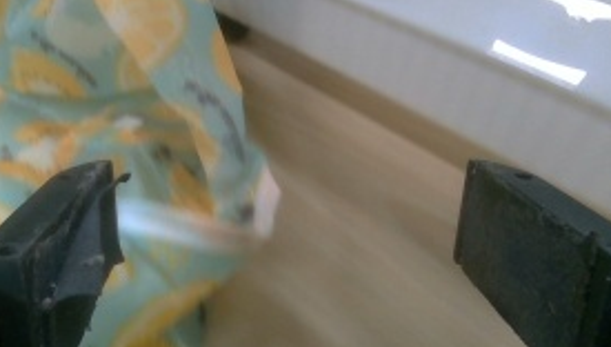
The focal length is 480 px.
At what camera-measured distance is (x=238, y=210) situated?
0.140m

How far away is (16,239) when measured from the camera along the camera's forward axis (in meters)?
0.065

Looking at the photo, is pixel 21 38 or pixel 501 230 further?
pixel 21 38

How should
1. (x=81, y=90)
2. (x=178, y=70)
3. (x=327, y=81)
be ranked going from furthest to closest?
(x=327, y=81)
(x=81, y=90)
(x=178, y=70)

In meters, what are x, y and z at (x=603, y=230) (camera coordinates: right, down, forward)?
(0.042, 0.008, 0.075)

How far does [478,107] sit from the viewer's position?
0.522ft

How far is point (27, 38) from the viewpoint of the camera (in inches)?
7.37

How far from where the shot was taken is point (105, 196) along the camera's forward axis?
0.294 ft

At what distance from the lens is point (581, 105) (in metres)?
0.137

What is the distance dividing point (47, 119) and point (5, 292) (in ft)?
0.599

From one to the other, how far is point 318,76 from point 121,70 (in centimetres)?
10.5

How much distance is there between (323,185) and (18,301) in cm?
15.5

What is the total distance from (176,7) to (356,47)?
0.217ft

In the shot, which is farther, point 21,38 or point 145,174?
point 21,38

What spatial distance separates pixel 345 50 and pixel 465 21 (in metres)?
0.103

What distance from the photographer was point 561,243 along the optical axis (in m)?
0.078

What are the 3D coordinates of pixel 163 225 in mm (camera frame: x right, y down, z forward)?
(-39, 14, 128)

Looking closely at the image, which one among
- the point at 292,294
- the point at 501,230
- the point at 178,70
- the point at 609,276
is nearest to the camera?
the point at 609,276

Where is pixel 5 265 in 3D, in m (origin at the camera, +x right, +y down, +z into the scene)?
(-0.040, 0.012, 0.060)

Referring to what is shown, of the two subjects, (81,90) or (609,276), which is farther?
(81,90)

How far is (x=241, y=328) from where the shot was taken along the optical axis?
0.551 feet

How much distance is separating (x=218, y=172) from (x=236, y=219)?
15 mm

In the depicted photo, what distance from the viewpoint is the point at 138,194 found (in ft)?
0.494
